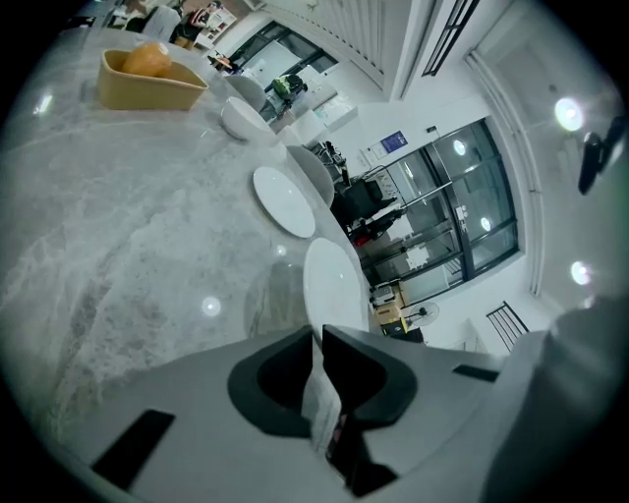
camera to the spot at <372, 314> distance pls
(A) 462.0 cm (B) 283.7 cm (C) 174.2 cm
(B) 283.7 cm
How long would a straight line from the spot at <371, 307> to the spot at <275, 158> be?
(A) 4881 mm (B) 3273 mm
(B) 3273 mm
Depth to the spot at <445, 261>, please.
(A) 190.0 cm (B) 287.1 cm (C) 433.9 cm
(B) 287.1 cm
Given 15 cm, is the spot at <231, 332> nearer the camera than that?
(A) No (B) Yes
(B) Yes
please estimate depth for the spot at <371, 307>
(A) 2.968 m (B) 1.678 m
(A) 2.968 m
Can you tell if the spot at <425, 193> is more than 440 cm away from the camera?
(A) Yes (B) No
(B) No
